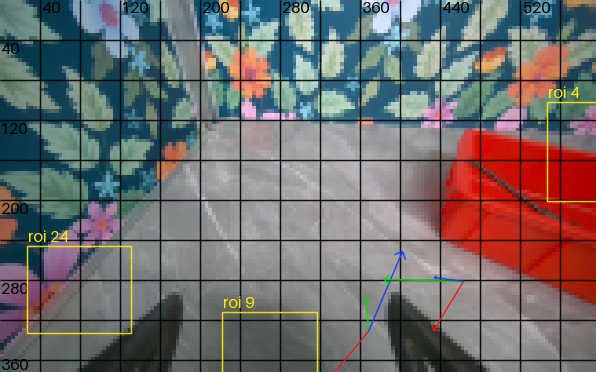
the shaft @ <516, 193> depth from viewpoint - 192 mm
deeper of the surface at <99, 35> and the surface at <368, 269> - the surface at <99, 35>
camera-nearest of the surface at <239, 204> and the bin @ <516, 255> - the bin @ <516, 255>
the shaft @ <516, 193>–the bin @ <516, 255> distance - 54 mm
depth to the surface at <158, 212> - 276 mm
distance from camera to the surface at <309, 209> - 256 mm
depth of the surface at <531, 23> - 312 mm
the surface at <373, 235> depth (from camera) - 224 mm
